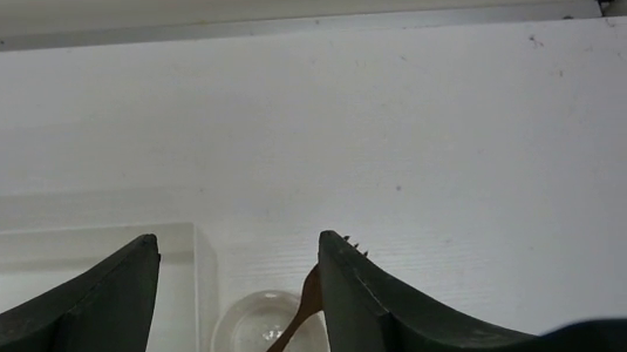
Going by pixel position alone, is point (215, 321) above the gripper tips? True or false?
False.
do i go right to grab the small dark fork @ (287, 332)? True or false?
True.
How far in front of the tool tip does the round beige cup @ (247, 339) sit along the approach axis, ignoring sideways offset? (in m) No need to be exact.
The round beige cup @ (247, 339): 0.06m.
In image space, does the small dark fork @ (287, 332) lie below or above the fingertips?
The small dark fork @ (287, 332) appears below the fingertips in the camera image.
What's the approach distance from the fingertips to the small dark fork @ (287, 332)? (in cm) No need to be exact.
Still 4cm.
